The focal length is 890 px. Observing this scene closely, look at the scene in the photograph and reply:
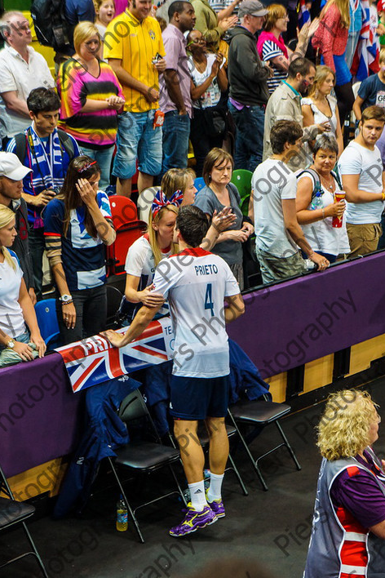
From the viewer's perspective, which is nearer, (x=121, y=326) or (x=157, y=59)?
(x=121, y=326)

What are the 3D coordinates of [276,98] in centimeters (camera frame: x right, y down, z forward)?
(80, -181, 848)

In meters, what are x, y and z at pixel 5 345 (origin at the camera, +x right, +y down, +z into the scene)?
(-1.16, 0.35, 5.47)

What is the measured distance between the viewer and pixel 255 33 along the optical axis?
9.33 meters

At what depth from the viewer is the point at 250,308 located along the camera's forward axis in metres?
6.70

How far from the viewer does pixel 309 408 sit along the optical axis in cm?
748

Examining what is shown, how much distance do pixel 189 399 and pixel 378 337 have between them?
3.15m

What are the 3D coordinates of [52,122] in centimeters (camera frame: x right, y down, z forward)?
(-100, -118, 633)

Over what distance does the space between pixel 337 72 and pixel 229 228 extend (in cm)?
440

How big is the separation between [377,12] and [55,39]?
16.7 feet

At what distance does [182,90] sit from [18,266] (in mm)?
3823

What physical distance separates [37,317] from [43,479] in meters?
1.11

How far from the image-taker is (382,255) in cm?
787

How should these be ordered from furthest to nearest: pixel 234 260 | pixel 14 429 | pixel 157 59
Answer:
1. pixel 157 59
2. pixel 234 260
3. pixel 14 429

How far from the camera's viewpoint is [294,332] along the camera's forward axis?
280 inches

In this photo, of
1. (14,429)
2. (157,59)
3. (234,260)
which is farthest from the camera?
(157,59)

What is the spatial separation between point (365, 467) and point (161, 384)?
2.45 meters

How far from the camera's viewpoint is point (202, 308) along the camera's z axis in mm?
5441

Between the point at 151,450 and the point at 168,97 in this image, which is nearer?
the point at 151,450

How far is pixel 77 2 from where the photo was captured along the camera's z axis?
8344 mm

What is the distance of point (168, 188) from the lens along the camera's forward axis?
6405 millimetres

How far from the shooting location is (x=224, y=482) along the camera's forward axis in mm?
6300
